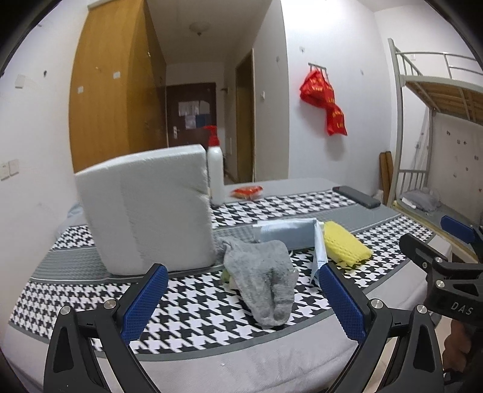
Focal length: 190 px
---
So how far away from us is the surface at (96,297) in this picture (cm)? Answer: About 17.9 cm.
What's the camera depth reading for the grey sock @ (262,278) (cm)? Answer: About 18.4 cm.
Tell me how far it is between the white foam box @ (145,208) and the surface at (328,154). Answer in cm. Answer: About 168.7 cm.
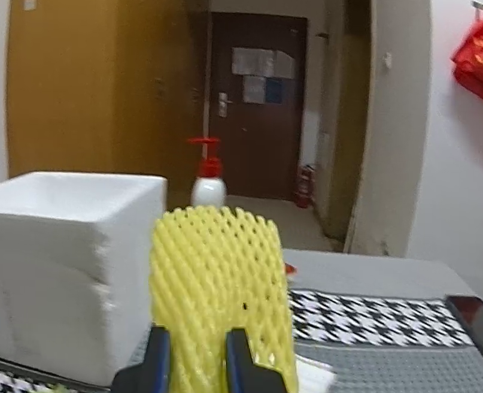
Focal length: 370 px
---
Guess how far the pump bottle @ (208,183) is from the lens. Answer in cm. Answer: About 47.7 cm.
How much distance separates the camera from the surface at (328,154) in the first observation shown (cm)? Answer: About 152.7 cm.
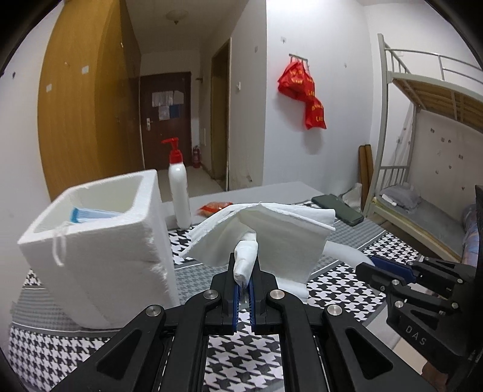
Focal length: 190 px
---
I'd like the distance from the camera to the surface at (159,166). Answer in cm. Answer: About 347.2 cm.
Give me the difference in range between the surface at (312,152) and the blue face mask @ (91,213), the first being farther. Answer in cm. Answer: About 143.1 cm.
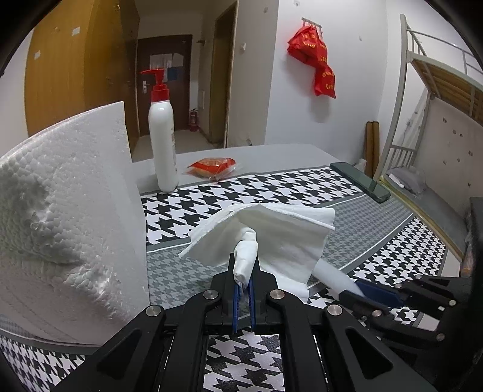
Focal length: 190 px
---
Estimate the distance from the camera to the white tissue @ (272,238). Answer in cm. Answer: About 12.2 cm.
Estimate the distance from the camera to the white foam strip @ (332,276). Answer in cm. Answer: About 15.8 cm.
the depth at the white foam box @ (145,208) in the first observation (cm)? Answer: About 19.8 cm.
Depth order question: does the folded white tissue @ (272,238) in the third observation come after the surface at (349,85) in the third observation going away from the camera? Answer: No.
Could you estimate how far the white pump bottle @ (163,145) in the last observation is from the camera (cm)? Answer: About 24.1 cm.
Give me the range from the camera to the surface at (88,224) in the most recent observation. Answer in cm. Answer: About 6.6 cm.
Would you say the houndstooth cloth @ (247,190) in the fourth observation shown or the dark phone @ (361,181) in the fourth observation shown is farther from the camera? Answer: The dark phone.
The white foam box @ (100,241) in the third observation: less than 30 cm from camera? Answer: Yes.
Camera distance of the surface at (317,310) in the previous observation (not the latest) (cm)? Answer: About 7.1 cm.
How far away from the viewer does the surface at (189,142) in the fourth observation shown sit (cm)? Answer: About 271.6 cm.
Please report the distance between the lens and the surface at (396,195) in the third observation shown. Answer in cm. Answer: About 115.3 cm.
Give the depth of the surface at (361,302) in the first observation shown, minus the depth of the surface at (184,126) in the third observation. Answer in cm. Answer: -326.5 cm.
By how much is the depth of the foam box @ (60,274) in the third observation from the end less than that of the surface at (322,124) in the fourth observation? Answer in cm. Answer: 115.0 cm.
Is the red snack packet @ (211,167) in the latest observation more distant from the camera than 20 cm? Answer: Yes.
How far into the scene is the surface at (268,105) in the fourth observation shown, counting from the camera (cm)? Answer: About 114.4 cm.
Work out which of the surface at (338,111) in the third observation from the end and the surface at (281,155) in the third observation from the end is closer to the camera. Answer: The surface at (338,111) in the third observation from the end.
